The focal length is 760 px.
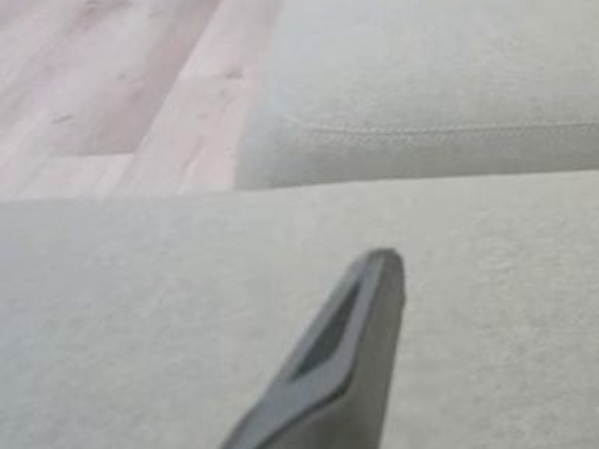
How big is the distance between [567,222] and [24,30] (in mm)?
1767

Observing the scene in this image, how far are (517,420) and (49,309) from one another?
0.671ft

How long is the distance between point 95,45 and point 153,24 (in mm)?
170

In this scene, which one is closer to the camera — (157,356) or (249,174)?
(157,356)

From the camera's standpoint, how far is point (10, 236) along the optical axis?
0.433 metres

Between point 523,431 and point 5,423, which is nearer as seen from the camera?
point 523,431

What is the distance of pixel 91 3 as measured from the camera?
209.6 cm

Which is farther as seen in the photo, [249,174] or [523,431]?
[249,174]

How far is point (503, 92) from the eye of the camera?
0.584 metres

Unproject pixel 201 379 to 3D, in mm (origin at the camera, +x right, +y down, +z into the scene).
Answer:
(-33, 57, 304)

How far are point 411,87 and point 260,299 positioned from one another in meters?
0.311

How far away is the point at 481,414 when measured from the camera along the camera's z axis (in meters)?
0.261

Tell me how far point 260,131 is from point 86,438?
0.381 m

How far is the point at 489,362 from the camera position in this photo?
28.1 centimetres

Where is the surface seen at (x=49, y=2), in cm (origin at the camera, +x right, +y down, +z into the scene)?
(-58.8, -54.8, 210.9)

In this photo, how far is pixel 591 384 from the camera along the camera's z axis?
262 millimetres

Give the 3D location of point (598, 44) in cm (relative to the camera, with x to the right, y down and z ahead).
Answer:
(25.3, -15.9, 62.2)

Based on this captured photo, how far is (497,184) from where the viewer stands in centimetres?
43.0

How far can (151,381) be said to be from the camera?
1.009 ft

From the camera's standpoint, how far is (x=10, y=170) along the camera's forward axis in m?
1.336

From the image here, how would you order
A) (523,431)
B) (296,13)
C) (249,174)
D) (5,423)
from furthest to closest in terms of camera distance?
(296,13)
(249,174)
(5,423)
(523,431)

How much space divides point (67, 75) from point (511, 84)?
1.244 metres

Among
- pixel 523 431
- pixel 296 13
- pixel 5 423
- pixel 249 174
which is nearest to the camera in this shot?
pixel 523 431
